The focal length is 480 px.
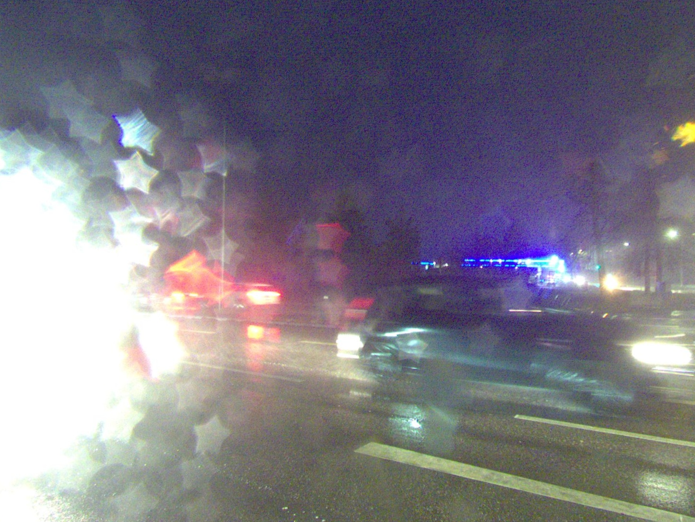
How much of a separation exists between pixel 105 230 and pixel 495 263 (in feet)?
166

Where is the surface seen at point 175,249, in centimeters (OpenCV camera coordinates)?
(-1928, -126, 5436)

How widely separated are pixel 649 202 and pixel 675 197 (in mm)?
6154

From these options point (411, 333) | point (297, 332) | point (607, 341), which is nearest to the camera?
point (607, 341)

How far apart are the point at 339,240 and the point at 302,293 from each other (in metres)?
8.79

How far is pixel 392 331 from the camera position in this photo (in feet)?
20.3

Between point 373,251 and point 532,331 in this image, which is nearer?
point 532,331

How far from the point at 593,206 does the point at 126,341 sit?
39.7 metres

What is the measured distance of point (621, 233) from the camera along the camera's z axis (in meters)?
30.5

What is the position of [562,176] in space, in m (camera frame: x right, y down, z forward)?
(13.98, -5.39, 31.03)

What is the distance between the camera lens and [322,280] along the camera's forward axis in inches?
1334

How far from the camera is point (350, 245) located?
42.8 m

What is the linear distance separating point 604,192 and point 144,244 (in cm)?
4381

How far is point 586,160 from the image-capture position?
29.7m

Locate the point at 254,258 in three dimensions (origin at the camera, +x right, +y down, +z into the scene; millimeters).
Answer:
(-9553, -234, 49378)

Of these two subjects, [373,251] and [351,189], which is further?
[351,189]

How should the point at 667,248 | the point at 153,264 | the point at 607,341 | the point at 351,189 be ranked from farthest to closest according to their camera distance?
the point at 153,264, the point at 351,189, the point at 667,248, the point at 607,341

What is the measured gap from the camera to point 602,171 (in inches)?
1198

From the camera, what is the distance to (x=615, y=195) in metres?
27.0

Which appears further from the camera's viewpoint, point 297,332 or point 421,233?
point 421,233

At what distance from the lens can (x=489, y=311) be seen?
560cm

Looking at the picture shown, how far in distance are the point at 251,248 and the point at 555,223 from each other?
3166 centimetres

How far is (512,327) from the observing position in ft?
17.5
